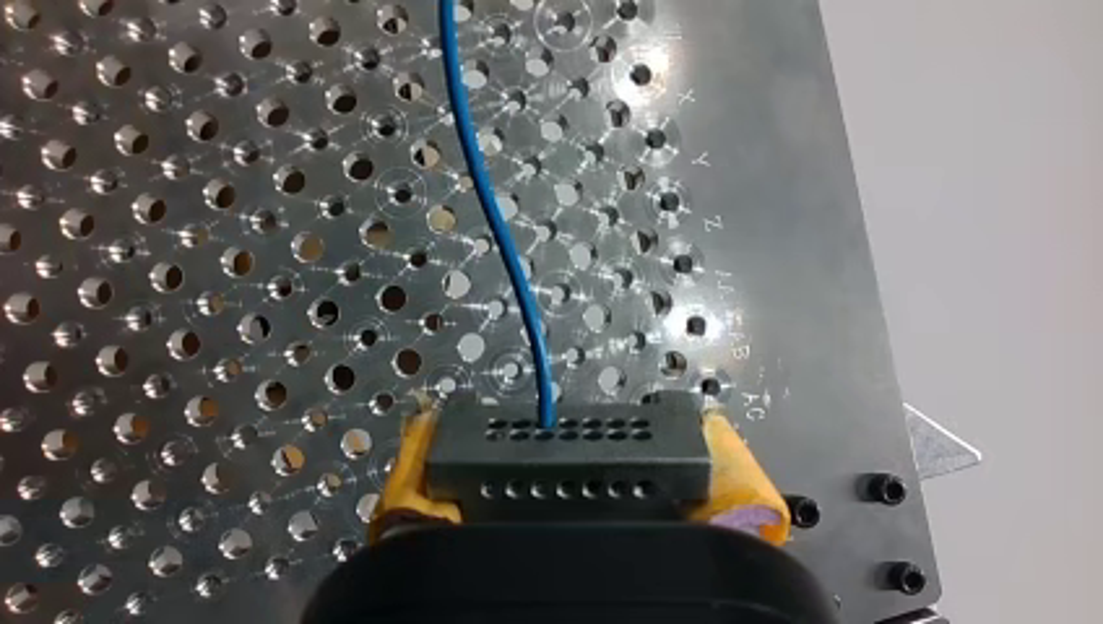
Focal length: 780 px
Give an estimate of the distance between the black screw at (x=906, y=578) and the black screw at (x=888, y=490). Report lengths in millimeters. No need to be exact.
30 mm

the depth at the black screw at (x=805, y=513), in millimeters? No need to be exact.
251 mm

